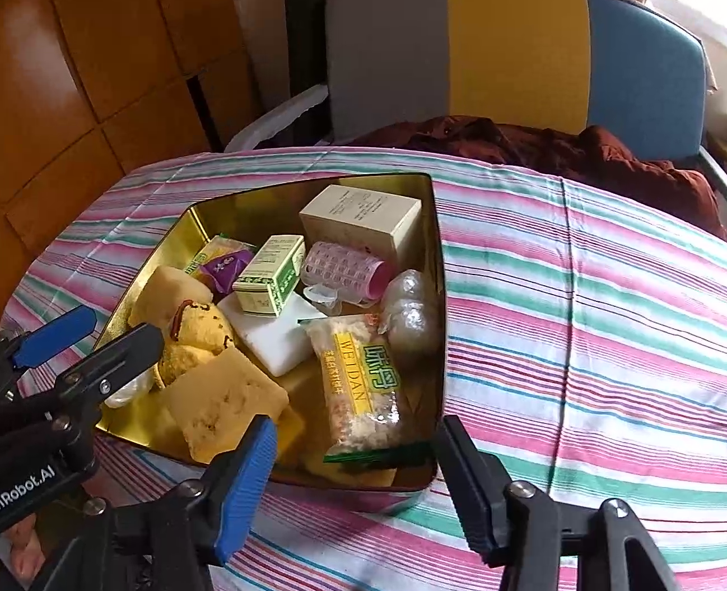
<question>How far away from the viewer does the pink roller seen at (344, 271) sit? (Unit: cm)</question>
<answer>26.5 cm.</answer>
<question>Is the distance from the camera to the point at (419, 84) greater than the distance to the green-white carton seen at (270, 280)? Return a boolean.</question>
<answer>True</answer>
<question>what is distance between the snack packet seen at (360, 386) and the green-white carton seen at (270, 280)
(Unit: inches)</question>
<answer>3.9 in.</answer>
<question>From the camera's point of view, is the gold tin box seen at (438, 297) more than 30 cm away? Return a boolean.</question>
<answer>False</answer>
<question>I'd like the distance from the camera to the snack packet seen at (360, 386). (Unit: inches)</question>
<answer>7.6 in.</answer>
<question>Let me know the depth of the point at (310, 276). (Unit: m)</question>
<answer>0.278 m.</answer>
